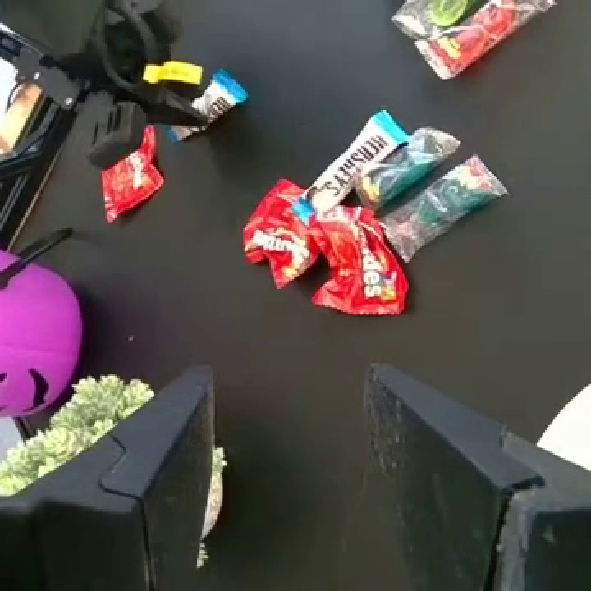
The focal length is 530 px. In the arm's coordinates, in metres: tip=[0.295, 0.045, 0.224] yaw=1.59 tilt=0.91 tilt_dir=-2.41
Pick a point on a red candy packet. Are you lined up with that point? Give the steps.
Red candy packet: at (365, 288)
Going straight down, the gripper lands at: (547, 422)
Gap right in the picture ~ -0.091 m
Gap up in the picture ~ 0.087 m
Picture right, in the arm's axes = (cos(yaw), sin(yaw)) = (cos(1.59), sin(1.59)) = (-0.019, 1.000)
Picture up, in the arm's axes = (-sin(yaw), cos(yaw)) = (-1.000, -0.019)
Move = gap right * picture right + gap up * picture up = -0.091 * (-0.019, 1.000) + 0.087 * (-1.000, -0.019) = (-0.085, -0.093) m
New position = tip + move = (0.295, 0.045) + (-0.085, -0.093) = (0.210, -0.048) m
Distance to move = sqrt((-0.085)**2 + (-0.093)**2) = 0.126 m
Lined up (within 0.02 m)? 0.126 >= 0.02, so no
